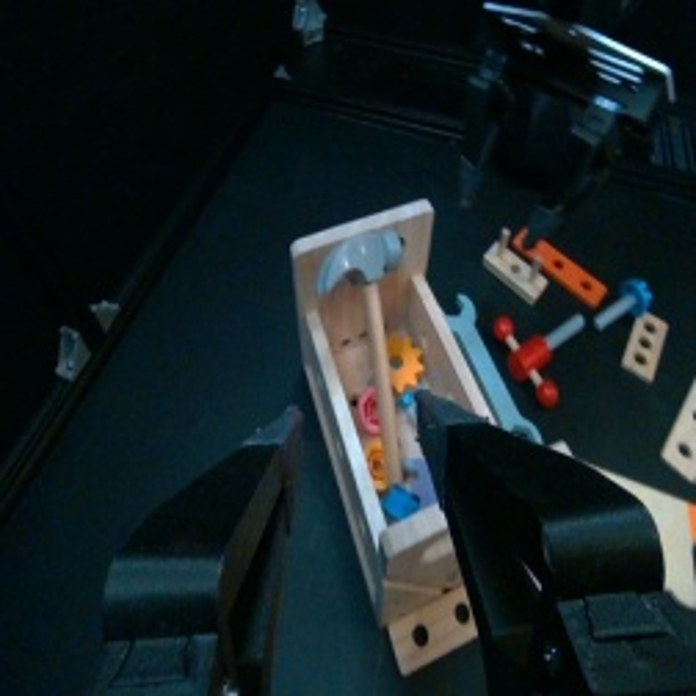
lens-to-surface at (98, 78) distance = 0.38 metres
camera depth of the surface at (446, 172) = 0.59 metres
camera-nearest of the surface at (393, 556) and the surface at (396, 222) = the surface at (393, 556)
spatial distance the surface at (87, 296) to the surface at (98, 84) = 0.15 metres
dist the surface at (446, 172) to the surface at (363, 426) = 0.33 metres
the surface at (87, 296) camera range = 0.42 metres
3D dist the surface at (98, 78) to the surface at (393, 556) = 0.39 metres
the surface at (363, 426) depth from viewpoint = 0.39 metres
